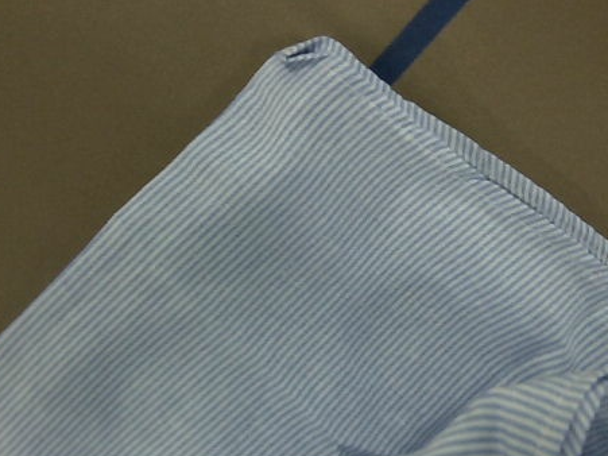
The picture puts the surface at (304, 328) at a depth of 8.5 in.
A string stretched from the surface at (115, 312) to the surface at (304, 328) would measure 2.6 in.
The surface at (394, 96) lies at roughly 7.9 in from the camera.
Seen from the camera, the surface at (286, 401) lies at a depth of 8.6 in.
